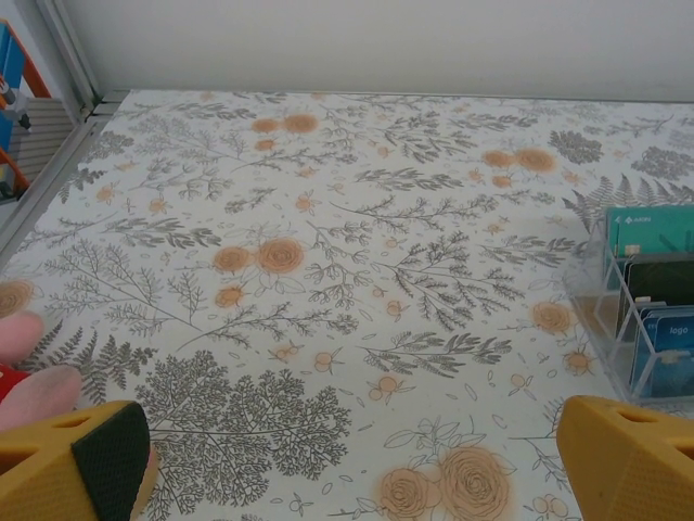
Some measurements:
what is distance of the spot at column 84, row 118 to the camera
Measure in millimetres.
554

Which one is more in the foreground, the spot at column 94, row 473 or the spot at column 285, row 64?
spot at column 94, row 473

Which is at a greater distance from the camera, the spot at column 508, row 467 or the spot at column 586, row 363?
spot at column 586, row 363

In this photo, does the spot at column 132, row 376 lie less than 660 millimetres from the point the shot was taken from? Answer yes or no.
Yes

Looking at this photo, what's the depth of the spot at column 673, row 354 in millimetres?
260

